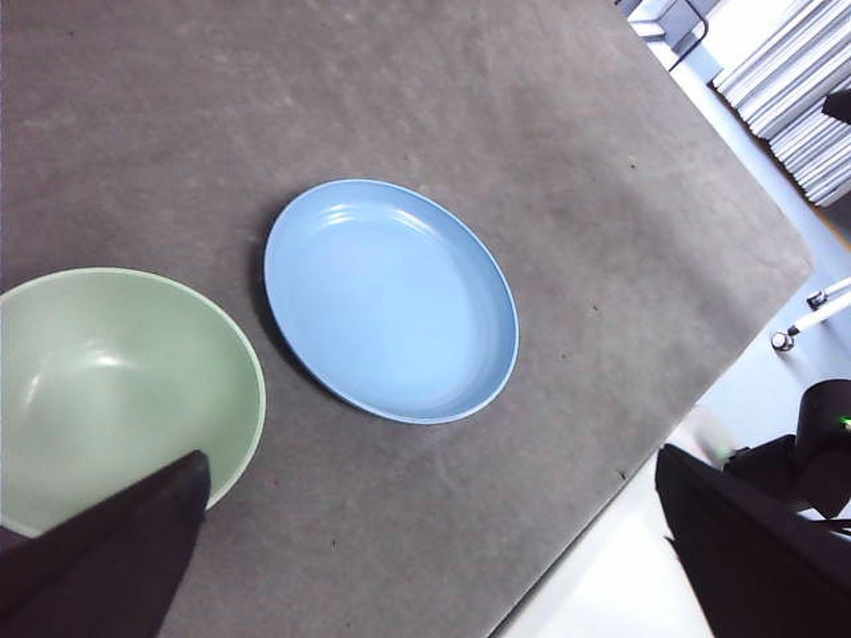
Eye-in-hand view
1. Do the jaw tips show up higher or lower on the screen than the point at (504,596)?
Higher
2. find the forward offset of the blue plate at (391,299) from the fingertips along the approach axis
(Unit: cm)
31.9 centimeters
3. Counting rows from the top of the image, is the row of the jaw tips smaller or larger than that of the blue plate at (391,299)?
Larger
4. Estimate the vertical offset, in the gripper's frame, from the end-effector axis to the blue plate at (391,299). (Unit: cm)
7.2 centimeters down
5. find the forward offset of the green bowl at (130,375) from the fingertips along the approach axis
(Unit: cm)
20.1 centimeters
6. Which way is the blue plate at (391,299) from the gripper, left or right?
Left
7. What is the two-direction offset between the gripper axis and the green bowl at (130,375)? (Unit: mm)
171 millimeters to the left, then 77 millimeters down
